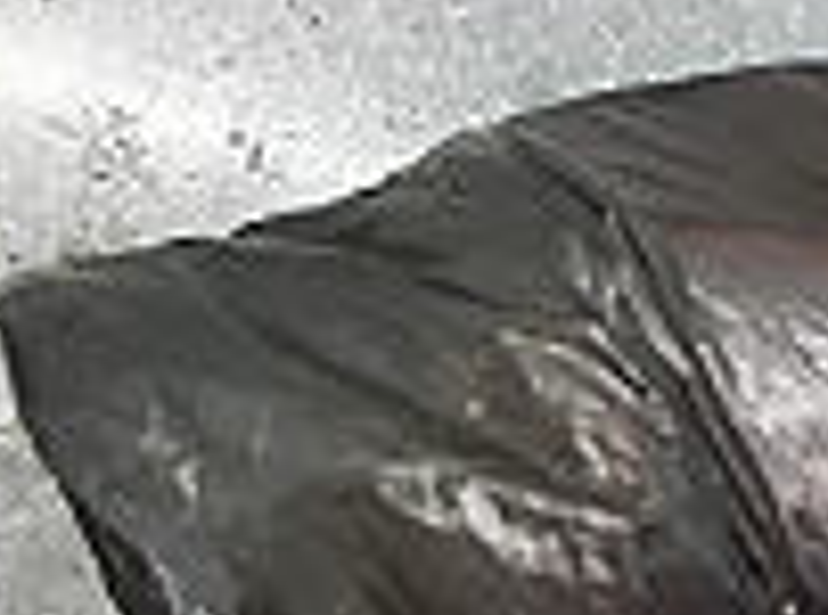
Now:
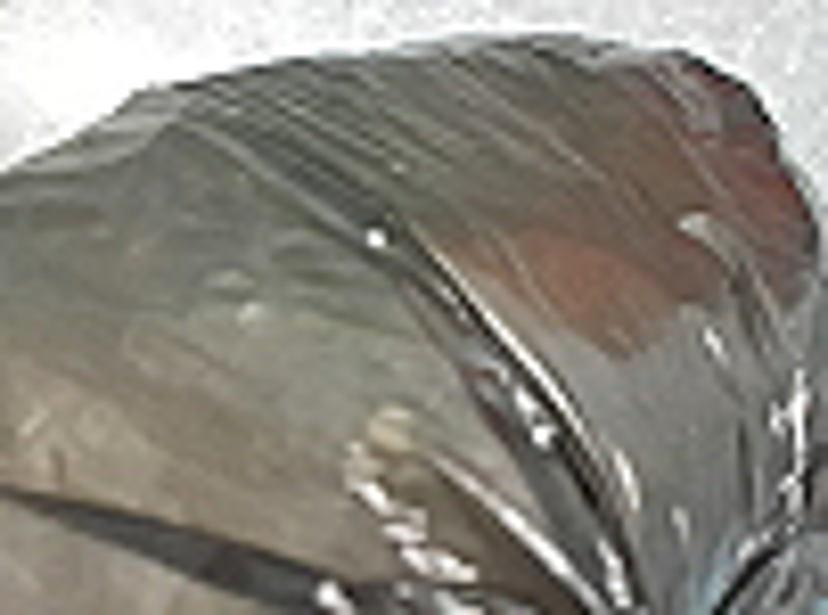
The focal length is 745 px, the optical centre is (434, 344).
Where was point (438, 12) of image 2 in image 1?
out of view
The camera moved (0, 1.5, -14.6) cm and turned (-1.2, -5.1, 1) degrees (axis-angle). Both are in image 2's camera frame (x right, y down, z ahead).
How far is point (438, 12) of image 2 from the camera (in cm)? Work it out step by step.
In image 1: out of view, so can't triangulate
Depth ≈ 44.0 cm
